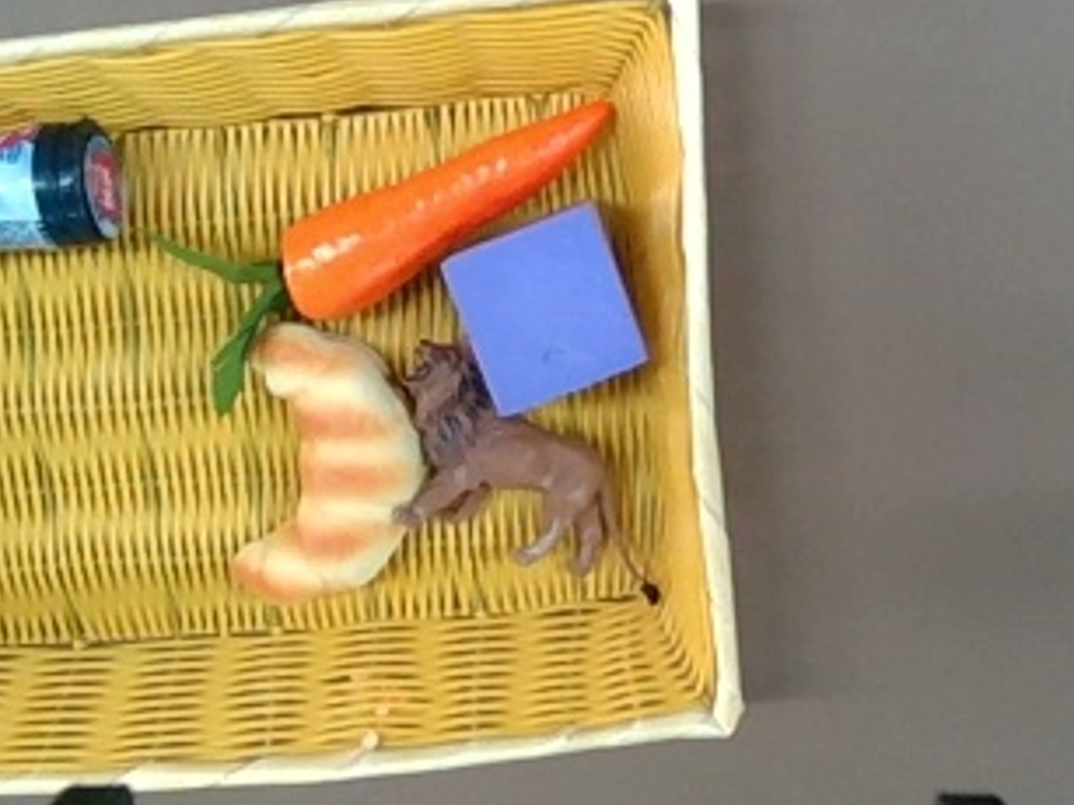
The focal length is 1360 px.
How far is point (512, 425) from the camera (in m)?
0.54
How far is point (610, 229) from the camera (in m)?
0.54
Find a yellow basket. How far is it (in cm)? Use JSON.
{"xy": [180, 659], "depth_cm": 57.7}
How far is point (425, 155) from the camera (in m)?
0.55
